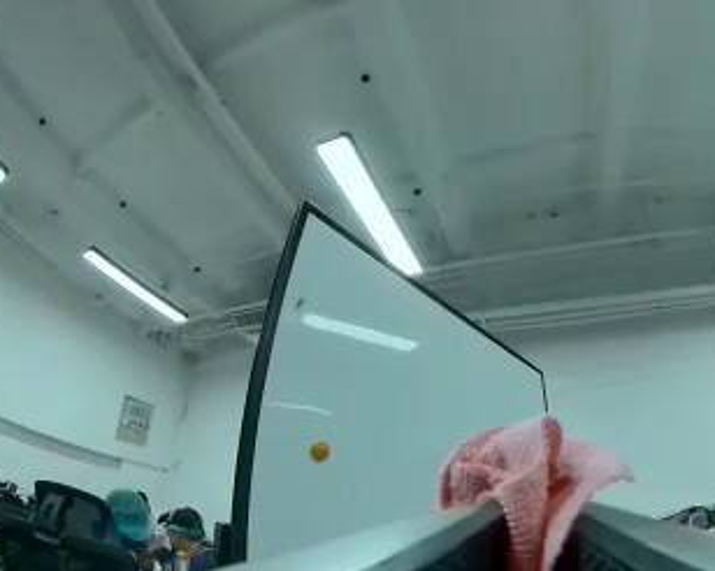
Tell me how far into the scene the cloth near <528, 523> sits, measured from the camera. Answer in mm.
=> Somewhere near 77 mm.
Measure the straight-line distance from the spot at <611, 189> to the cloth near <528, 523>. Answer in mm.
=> Straight line: 3105 mm.
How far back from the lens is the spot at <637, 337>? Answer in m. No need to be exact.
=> I'd say 2.71 m.
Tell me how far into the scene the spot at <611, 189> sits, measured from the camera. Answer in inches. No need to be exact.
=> 91 in, roughly.
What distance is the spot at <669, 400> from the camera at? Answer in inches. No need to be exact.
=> Approximately 89 in.
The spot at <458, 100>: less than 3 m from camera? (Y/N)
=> Y
